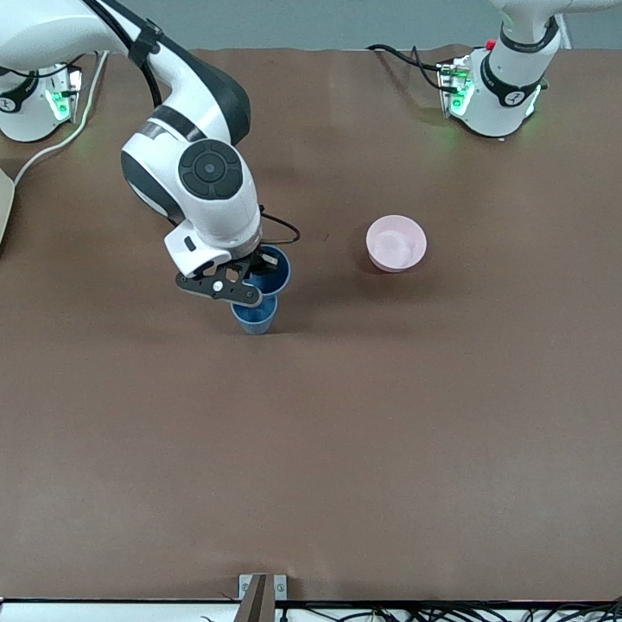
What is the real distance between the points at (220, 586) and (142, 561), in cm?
14.3
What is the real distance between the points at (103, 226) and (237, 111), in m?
0.63
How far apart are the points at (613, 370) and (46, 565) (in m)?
1.10
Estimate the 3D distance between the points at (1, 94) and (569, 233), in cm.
121.2
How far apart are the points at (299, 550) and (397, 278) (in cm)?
55.5
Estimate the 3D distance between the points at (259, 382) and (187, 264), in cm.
41.2
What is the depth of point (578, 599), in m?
0.95
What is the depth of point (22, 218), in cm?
123.3
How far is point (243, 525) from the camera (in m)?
1.00
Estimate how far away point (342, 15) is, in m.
2.48
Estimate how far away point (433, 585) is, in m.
0.96
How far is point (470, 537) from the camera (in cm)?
98.5
